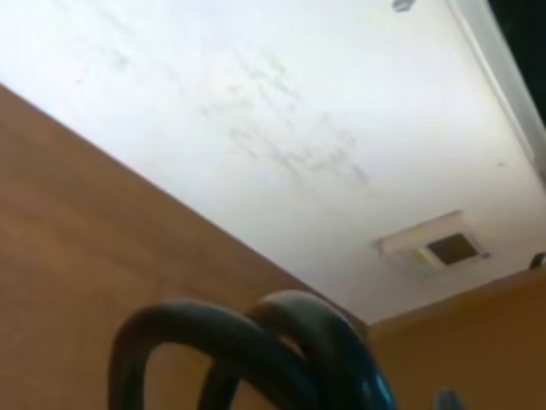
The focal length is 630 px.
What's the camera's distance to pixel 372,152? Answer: Approx. 0.687 metres.
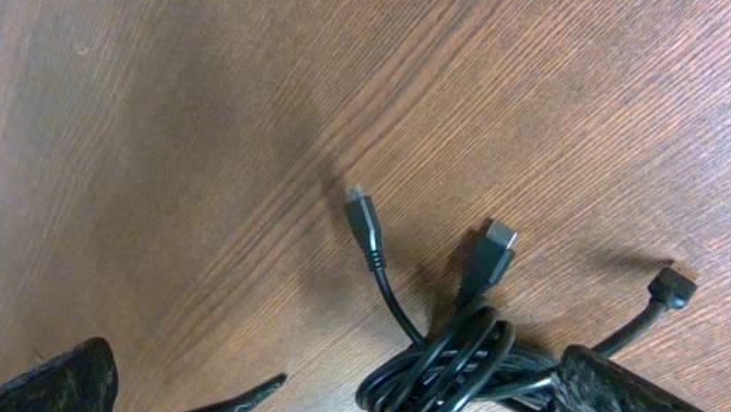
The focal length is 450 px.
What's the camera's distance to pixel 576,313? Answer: Approx. 0.251 metres.
